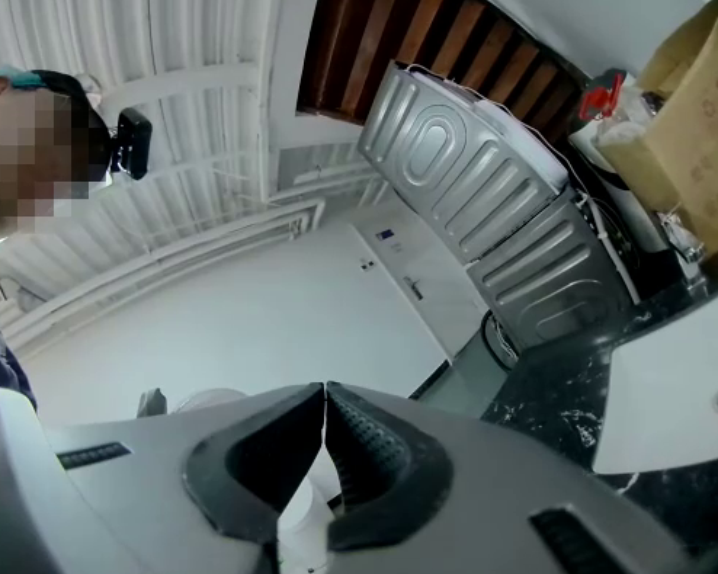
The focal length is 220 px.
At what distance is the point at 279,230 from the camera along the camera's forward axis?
7.427 feet

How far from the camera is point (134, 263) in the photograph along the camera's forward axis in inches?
49.60

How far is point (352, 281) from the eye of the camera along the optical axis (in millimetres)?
2446

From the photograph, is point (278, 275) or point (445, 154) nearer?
point (445, 154)

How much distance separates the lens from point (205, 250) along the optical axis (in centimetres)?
167.6

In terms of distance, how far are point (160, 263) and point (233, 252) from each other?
2.310 feet

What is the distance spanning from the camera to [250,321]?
186.0 cm

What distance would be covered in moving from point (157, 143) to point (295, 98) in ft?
3.31

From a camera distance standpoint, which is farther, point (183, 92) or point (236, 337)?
point (236, 337)

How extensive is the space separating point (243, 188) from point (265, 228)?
0.46 metres

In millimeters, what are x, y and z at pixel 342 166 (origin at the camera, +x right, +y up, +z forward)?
(-146, 1229, 2038)

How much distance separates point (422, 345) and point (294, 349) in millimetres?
1392

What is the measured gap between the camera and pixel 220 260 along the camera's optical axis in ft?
6.46

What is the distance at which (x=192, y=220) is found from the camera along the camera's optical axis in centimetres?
165.7

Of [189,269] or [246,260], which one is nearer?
[189,269]

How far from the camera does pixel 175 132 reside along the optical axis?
951 millimetres

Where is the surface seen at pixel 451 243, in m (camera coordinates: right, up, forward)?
(0.405, 0.185, 0.926)

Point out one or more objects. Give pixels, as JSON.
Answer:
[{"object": "basin", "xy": [698, 404]}, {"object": "cardboard box", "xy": [714, 135]}]
